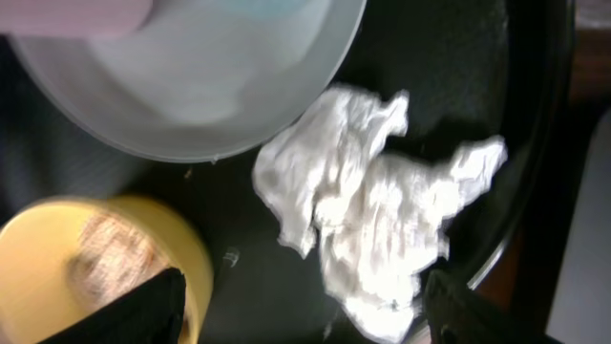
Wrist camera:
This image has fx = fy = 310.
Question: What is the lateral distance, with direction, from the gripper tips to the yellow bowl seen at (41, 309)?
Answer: Left by 16.0 cm

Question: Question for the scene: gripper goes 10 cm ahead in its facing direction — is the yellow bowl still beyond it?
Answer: No

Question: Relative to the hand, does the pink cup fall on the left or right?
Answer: Left

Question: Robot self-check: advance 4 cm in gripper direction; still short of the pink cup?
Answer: Yes

